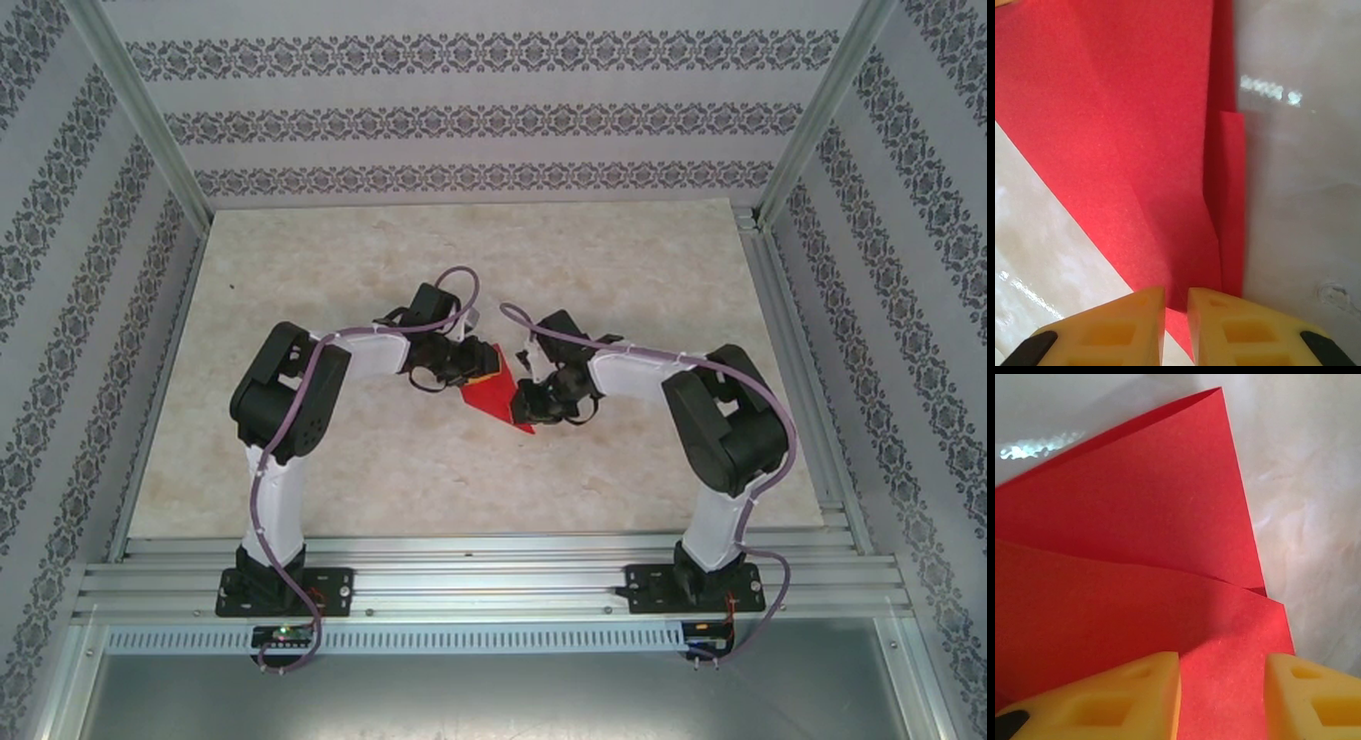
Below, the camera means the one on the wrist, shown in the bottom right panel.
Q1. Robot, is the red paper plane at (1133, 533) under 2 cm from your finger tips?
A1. No.

